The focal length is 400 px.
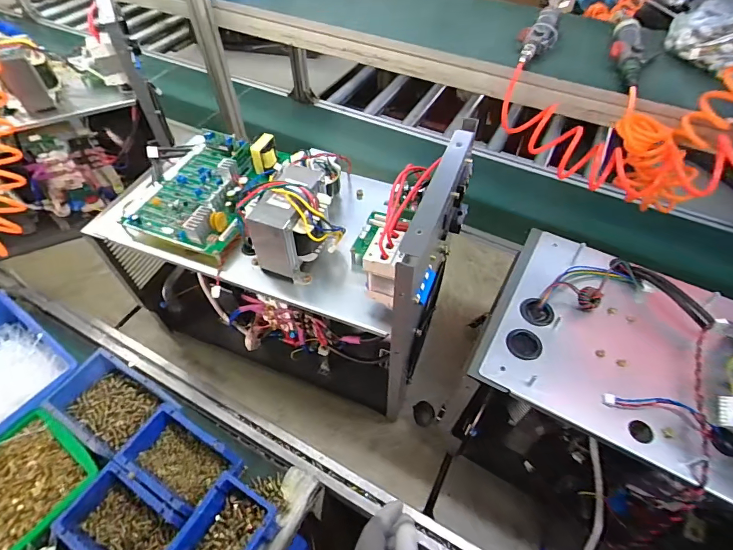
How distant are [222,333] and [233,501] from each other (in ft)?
1.060

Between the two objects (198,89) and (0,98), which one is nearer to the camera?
(0,98)

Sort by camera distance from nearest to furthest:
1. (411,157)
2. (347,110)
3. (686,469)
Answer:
(686,469)
(411,157)
(347,110)

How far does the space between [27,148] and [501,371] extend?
1041 millimetres

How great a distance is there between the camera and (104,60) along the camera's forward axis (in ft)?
2.614

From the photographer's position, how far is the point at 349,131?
1354 mm

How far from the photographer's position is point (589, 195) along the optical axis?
41.84 inches

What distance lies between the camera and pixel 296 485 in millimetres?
636

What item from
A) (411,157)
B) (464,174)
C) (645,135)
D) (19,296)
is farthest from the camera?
(411,157)

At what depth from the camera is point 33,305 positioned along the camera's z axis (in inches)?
34.14

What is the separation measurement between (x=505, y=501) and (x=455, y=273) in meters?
0.481

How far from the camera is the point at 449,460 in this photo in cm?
68.2

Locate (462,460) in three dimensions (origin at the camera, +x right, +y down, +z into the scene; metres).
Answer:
(0.160, 0.307, 0.669)

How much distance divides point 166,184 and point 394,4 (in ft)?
2.676

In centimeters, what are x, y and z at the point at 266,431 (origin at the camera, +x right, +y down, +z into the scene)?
(-17.9, 28.1, 72.5)

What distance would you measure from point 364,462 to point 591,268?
471mm

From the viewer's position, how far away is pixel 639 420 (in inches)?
17.10

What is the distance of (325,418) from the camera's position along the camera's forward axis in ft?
2.413

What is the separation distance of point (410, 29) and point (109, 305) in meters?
1.044

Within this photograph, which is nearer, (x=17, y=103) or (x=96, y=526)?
(x=96, y=526)

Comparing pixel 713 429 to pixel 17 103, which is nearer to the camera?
pixel 713 429

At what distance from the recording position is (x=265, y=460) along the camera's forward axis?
0.663m

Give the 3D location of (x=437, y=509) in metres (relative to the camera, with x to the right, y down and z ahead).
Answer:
(0.114, 0.376, 0.645)
